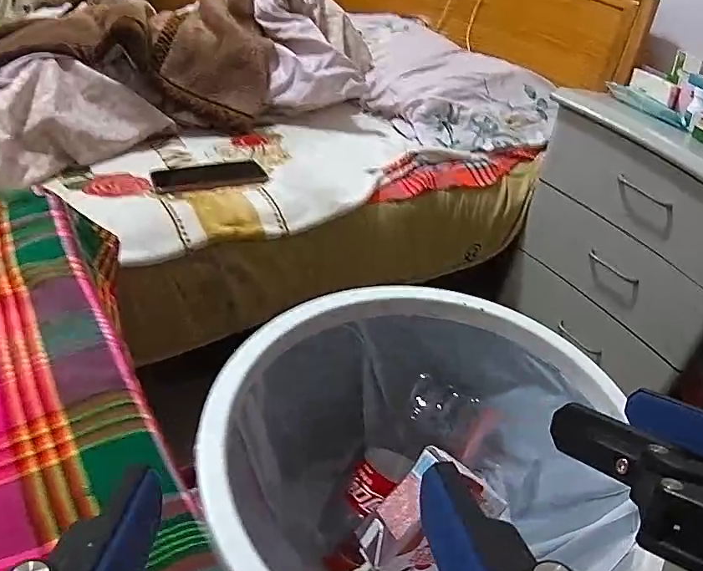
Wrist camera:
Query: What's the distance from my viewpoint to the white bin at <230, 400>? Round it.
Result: Somewhere near 23 cm.
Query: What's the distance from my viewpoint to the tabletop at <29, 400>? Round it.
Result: Somewhere near 21 cm.
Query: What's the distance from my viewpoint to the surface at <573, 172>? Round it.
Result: Somewhere near 78 cm.
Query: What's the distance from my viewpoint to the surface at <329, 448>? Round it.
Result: Somewhere near 35 cm.
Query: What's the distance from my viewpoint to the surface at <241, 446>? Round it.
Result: Somewhere near 24 cm.
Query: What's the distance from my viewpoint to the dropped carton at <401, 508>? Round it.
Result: Somewhere near 26 cm.
